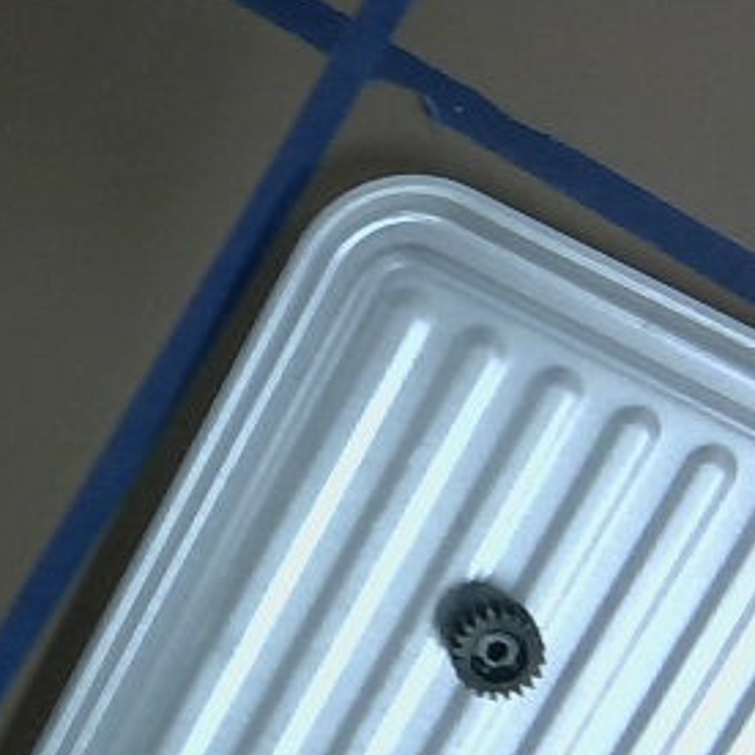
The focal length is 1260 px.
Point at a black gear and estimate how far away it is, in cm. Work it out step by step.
Location: (493, 641)
Opposite edges: (475, 584), (512, 693)
Size in the image = sqrt((512 - 475)^2 + (693 - 584)^2) = 115 px
Physical size: about 2.6 cm
Depth = focal length * physical size / size in the image = 1260 * 2.6 / 115 = 28.5 cm
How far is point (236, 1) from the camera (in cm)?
28.6
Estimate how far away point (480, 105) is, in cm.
28.6
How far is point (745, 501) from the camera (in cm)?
29.1
